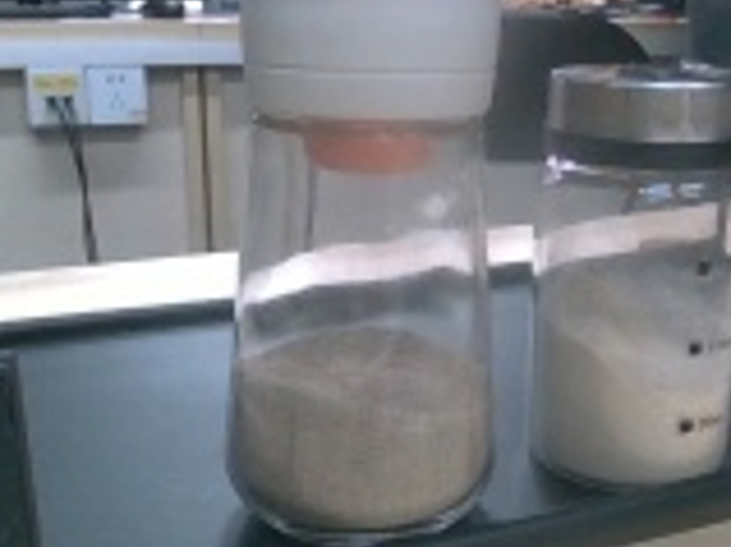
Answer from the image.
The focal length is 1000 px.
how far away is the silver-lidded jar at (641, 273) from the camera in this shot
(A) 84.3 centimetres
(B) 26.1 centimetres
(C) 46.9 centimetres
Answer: (B) 26.1 centimetres
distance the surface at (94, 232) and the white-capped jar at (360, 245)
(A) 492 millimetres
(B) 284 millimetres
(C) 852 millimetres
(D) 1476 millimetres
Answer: (D) 1476 millimetres
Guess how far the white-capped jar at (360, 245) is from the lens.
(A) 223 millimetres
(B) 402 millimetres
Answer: (A) 223 millimetres
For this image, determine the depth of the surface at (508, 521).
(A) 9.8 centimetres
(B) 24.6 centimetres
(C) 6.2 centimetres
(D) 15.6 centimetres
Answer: (B) 24.6 centimetres
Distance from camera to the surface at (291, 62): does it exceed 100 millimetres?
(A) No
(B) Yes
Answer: (B) Yes
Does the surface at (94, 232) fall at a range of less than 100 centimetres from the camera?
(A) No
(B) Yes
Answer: (A) No
